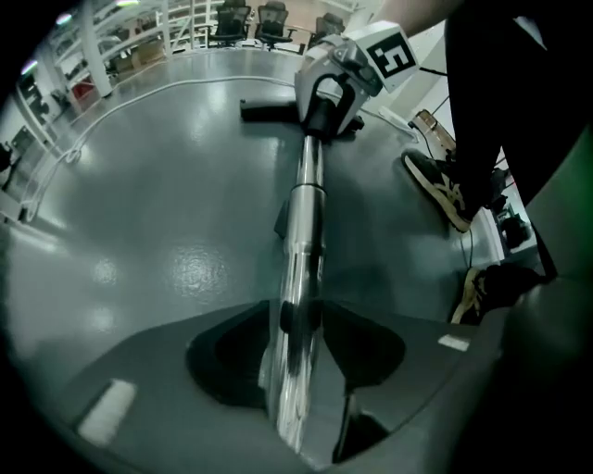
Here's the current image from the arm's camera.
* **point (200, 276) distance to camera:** 11.5 centimeters
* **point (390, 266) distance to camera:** 17.7 centimeters
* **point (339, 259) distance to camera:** 15.9 centimeters
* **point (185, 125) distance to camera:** 16.5 centimeters
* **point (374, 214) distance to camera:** 19.9 centimeters
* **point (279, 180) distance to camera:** 17.1 centimeters
